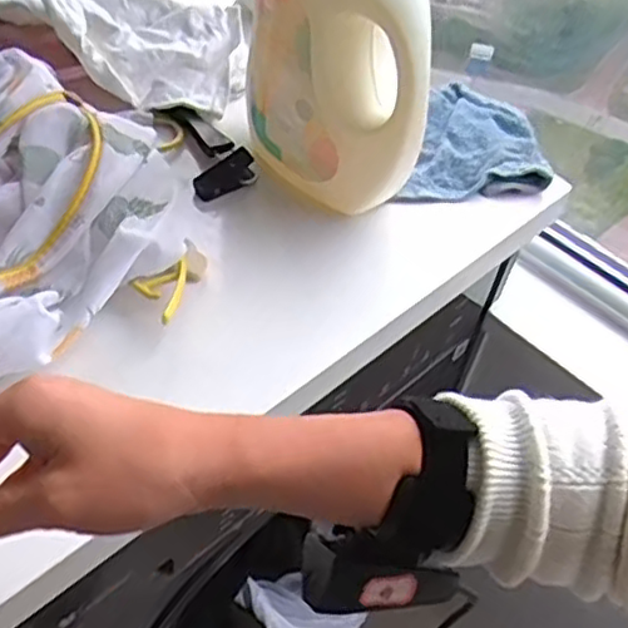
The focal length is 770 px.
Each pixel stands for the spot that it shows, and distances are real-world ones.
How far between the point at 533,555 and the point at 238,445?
0.443 ft

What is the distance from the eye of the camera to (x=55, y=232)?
21.74 inches

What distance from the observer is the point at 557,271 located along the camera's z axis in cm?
86.1

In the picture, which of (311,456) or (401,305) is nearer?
(311,456)

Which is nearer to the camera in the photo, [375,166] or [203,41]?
[375,166]

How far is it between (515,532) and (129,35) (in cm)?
57.2

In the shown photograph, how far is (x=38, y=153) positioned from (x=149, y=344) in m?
0.176

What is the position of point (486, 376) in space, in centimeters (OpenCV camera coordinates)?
(18.5, 6.7, 84.8)

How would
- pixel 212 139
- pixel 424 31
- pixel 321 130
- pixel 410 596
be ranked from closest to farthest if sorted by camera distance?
pixel 410 596, pixel 424 31, pixel 321 130, pixel 212 139

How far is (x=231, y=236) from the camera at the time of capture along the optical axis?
61.4 centimetres

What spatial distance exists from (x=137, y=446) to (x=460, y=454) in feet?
0.438

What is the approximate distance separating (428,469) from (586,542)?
75 millimetres

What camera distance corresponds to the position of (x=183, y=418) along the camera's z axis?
313 mm

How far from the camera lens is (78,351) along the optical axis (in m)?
0.528

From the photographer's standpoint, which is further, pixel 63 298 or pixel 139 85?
pixel 139 85

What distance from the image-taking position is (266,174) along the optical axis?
0.679m

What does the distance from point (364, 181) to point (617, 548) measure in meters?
0.360

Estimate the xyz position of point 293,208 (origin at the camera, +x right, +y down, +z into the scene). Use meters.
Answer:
(-0.018, -0.093, 0.673)

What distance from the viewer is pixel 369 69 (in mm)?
559

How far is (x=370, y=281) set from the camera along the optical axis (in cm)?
62.9

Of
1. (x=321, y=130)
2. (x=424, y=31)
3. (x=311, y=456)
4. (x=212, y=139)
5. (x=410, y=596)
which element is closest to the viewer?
(x=311, y=456)

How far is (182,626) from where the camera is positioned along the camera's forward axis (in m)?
0.900

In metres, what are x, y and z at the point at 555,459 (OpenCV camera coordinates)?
(0.101, 0.061, 0.335)
